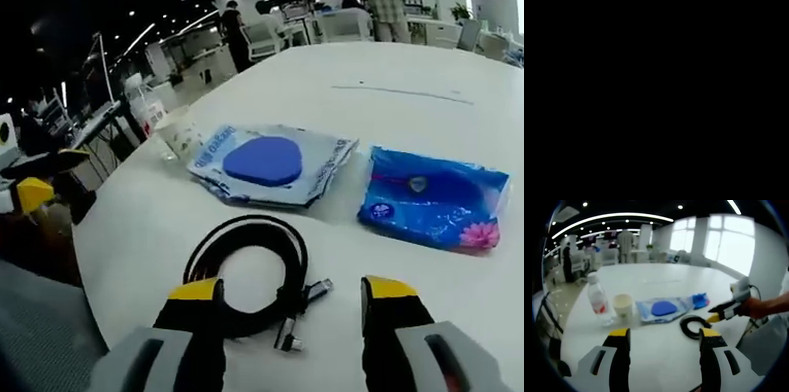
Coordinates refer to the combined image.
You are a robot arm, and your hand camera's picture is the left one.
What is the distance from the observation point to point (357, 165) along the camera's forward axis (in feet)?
0.70

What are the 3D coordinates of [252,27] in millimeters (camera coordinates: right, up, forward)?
(-210, 2185, 2225)

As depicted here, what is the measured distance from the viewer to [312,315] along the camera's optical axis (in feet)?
0.43

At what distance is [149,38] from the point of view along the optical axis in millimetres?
3941

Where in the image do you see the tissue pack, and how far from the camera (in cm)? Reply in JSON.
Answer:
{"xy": [432, 198], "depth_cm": 13.7}

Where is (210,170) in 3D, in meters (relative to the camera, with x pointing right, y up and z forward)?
(-0.068, 0.033, 0.278)

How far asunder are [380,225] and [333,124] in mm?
184

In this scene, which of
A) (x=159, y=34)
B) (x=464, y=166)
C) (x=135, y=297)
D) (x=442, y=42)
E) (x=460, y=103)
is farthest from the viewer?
(x=159, y=34)

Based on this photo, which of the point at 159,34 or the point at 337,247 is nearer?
the point at 337,247

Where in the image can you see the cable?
[251, 275]

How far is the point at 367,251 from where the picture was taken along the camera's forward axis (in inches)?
5.85

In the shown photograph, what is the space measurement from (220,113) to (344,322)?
0.46 m

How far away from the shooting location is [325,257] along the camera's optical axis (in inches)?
6.25

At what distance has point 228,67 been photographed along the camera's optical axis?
3.62m

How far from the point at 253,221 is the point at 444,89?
41.6cm

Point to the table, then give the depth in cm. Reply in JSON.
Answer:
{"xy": [422, 79], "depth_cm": 31.4}

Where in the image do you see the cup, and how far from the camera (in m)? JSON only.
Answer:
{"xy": [176, 131], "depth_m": 0.291}

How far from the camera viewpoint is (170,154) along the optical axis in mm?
387

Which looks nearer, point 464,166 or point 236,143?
point 464,166

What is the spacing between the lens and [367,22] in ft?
4.91

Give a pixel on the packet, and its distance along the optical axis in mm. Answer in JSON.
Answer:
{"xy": [267, 164], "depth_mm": 243}

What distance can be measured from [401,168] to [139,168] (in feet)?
1.52
